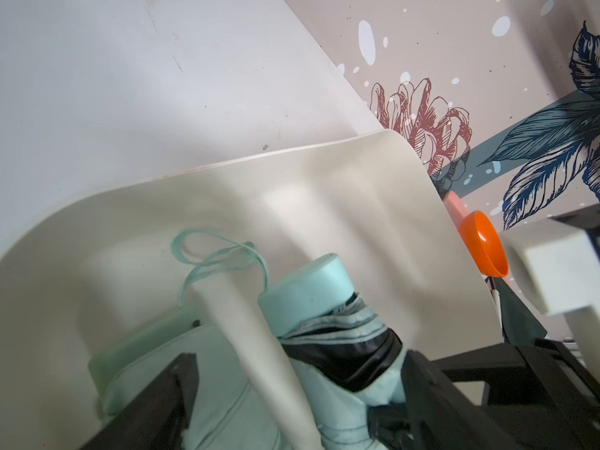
Input: Along the viewing direction, how far away is the spot at 353,199 (cm)? Spell it out.
Output: thirty-three centimetres
Input: How far does the camera sit from the spot at 384,254 (cm)? Spell it out.
Output: thirty-three centimetres
Input: I want to know how far the spot at 332,317 is from the camera. Measure in cm. Spell it out.
Output: thirteen centimetres
Input: Is the separation between the spot at 132,162 and the camera under 25 centimetres?
Output: yes
Input: Let me check the distance from the spot at 353,199 to the spot at 132,162. Measure in cm. Spell it out.
Output: twenty-four centimetres
Input: Depth reading at the spot at 552,308 (cm)? Spell it out.
Output: ten centimetres
Input: what depth is the spot at 348,195 at
Measure in cm. Spell it out.
Output: thirty-two centimetres
